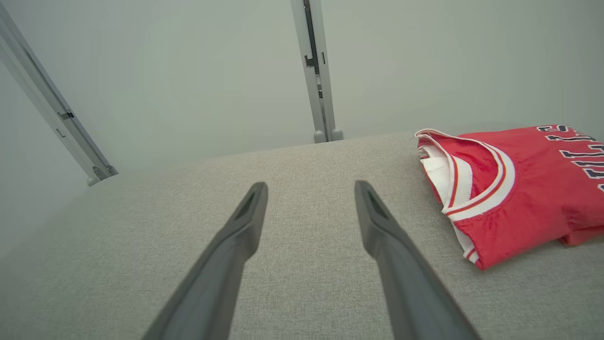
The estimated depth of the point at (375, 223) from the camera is 8.6 cm.
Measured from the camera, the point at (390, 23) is 67.0 cm away.
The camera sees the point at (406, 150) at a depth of 41.8 cm.
